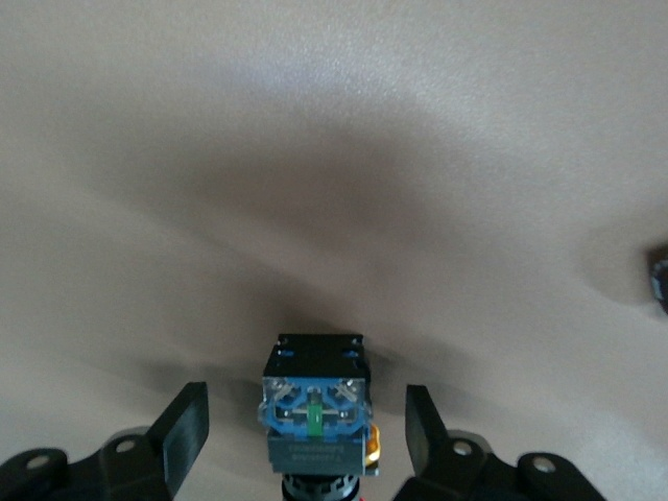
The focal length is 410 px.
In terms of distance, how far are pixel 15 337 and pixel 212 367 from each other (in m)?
0.076

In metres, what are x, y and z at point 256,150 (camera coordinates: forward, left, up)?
(0.131, 0.026, 0.033)

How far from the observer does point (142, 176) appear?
134mm

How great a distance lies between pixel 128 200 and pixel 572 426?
0.187m

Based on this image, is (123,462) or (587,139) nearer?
(123,462)

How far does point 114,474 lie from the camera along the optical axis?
3.91 inches

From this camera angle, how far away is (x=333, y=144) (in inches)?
5.09

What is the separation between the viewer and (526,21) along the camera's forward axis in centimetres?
11.8

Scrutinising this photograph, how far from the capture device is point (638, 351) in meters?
0.148

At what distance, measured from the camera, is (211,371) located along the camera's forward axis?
0.510ft

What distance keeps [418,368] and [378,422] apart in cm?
2.9

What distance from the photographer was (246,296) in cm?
14.6

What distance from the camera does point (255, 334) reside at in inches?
5.91

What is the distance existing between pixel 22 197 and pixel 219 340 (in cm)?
8.4

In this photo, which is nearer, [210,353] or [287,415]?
[287,415]

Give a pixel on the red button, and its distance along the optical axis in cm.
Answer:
(313, 412), 13.0 cm

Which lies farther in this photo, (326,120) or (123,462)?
(326,120)

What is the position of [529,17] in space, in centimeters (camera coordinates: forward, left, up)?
(11.7, -5.7, 6.9)
